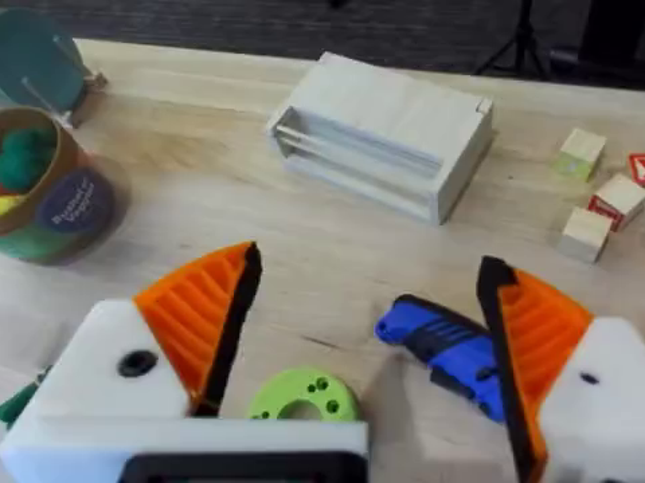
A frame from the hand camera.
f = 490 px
What's the camera's distance to point x=540, y=251? -> Roughly 15.8 in.
What's the camera depth reading for point x=210, y=330? -> Roughly 6.4 in.
Judging by depth only, is point x=16, y=180 nearer to the viewer than point x=497, y=416? Answer yes or no. -> No.
Measure how far point x=210, y=330 and point x=368, y=271 are from each other. -> Roughly 11.1 in.
What's the z-distance of point x=324, y=114 from the camera? -> Roughly 18.1 in.
Measure point x=324, y=114 to point x=16, y=180, straight line. -> Roughly 11.2 in.
Where along the depth axis is point x=24, y=149, counting from the camera? -> Roughly 18.3 in.
